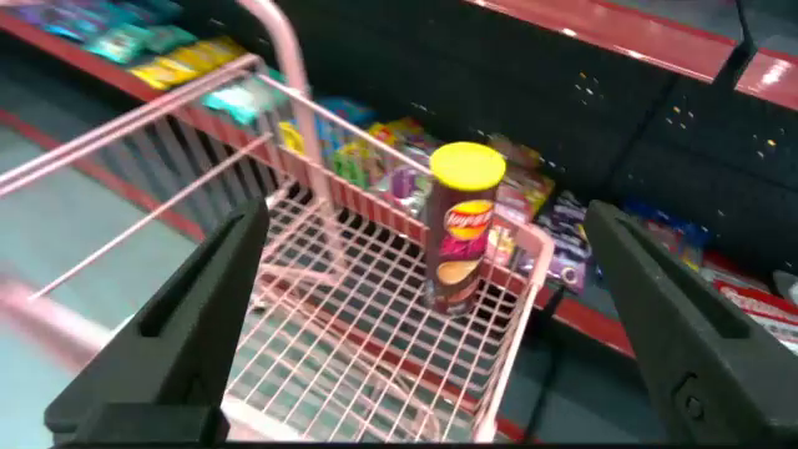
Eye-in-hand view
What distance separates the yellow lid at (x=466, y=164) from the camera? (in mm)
about 383 millimetres
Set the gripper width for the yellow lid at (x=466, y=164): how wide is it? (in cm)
about 7.0 centimetres
